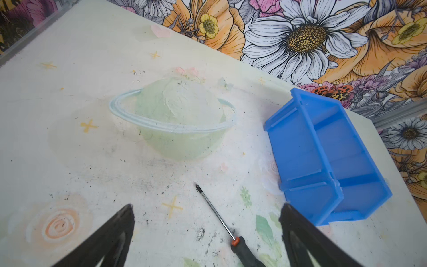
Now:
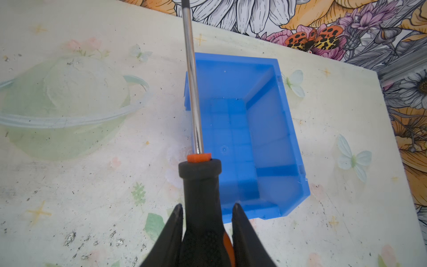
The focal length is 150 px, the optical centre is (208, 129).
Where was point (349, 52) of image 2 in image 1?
[353, 104]
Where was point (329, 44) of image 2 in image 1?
[341, 97]
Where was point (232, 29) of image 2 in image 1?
[277, 77]
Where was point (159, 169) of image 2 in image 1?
[256, 177]
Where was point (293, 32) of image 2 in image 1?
[320, 85]
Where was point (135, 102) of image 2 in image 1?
[229, 120]
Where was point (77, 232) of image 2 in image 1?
[205, 228]
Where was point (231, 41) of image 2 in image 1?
[280, 85]
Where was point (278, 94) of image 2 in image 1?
[347, 123]
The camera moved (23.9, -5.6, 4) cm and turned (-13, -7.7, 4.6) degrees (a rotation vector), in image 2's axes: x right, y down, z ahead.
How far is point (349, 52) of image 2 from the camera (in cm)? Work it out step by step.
Match in image 1: (353, 104)
Lens distortion: small, but non-square pixels can throw off triangulation
Depth ≈ 46.3 cm
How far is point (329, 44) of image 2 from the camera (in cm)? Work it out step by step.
Match in image 1: (341, 97)
Lens distortion: small, but non-square pixels can throw off triangulation
Depth ≈ 44.3 cm
